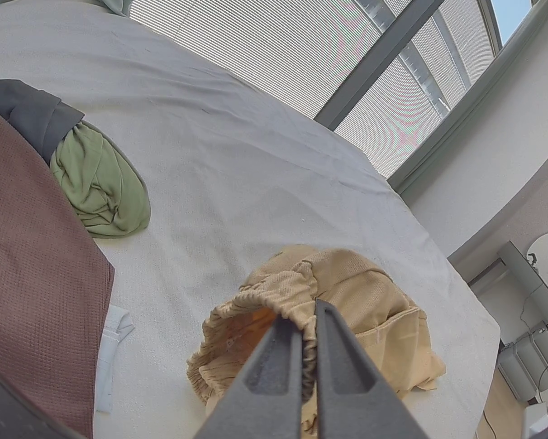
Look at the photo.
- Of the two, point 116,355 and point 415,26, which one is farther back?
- Farther: point 415,26
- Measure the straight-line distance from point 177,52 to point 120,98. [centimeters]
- 55.1 cm or so.
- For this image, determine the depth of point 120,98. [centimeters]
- Depth: 34.5 cm.
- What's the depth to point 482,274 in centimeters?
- Roughly 182.9 cm.
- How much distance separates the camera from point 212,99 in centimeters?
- The depth is 60.0 cm.
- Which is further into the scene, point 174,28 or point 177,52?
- Point 174,28 is more distant.
